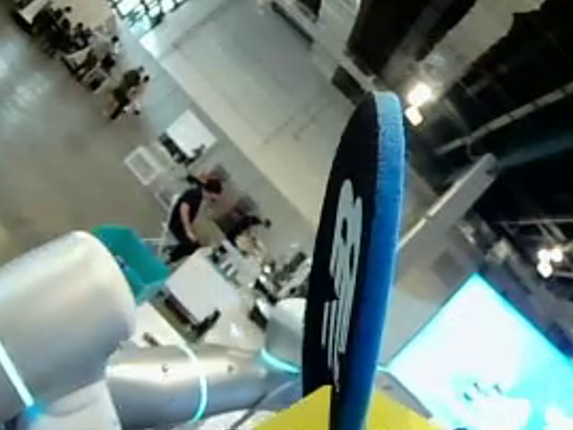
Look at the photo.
- So how far is the spot at (77, 160) from the spot at (205, 9)?
A) 35.1 feet
B) 16.2 feet
C) 7.5 feet
- B
- When you look at this photo, can you tell me which of the two, the spot at (133, 84) or the spot at (77, 160), is positioned farther away from the camera that took it?
A) the spot at (77, 160)
B) the spot at (133, 84)
- B
- what depth is the spot at (446, 147) at
A) 26.6 feet
B) 51.1 feet
C) 13.9 feet
D) 7.2 feet
- A
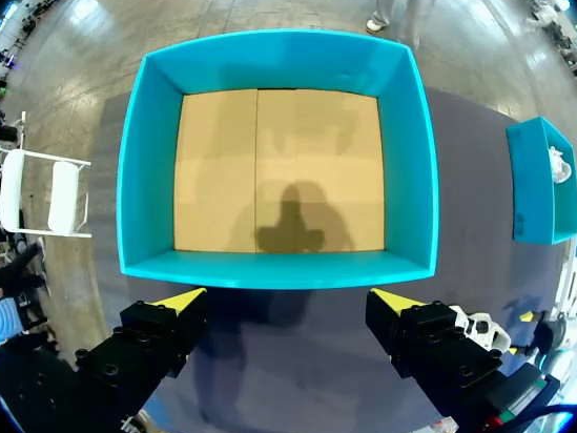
- So how far is the spot at (198, 373) from the spot at (201, 180)?
A) 2.0 feet
B) 0.8 feet
C) 1.3 feet
D) 3.2 feet
- C
- what depth is the spot at (137, 118) at
A) 0.7 feet
B) 0.4 feet
C) 0.2 feet
D) 0.1 feet
- A
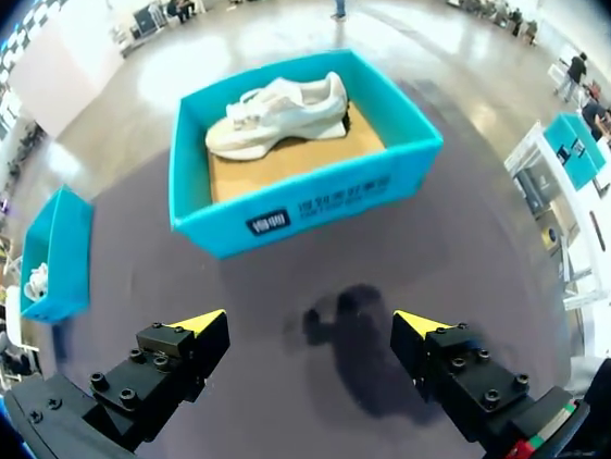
- So how far is the spot at (410, 367) from the spot at (253, 196)?
A) 0.7 feet
B) 0.3 feet
C) 1.5 feet
D) 3.1 feet
- A
- what depth is the spot at (410, 367) at
A) 0.5 feet
B) 0.3 feet
- B
